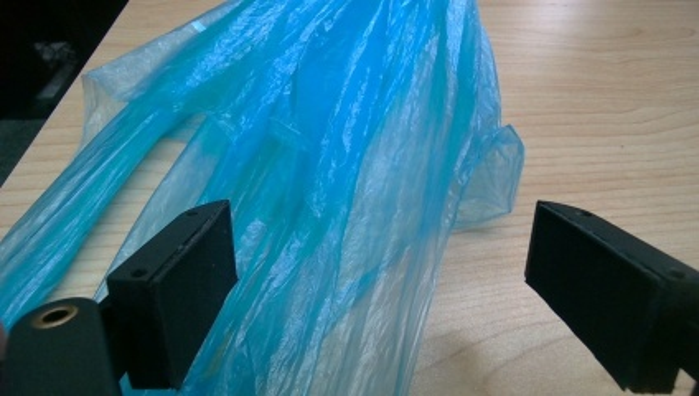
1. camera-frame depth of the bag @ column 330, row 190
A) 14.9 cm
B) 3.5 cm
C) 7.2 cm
A) 14.9 cm
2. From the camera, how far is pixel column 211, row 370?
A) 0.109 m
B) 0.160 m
A) 0.109 m
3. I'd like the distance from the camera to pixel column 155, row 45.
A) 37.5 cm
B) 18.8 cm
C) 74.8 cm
B) 18.8 cm
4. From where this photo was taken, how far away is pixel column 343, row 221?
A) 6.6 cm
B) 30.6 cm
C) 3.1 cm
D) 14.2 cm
D) 14.2 cm
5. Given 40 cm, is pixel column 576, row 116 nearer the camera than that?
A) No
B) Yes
B) Yes
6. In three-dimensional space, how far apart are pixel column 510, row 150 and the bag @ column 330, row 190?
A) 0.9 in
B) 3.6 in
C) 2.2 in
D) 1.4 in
B) 3.6 in
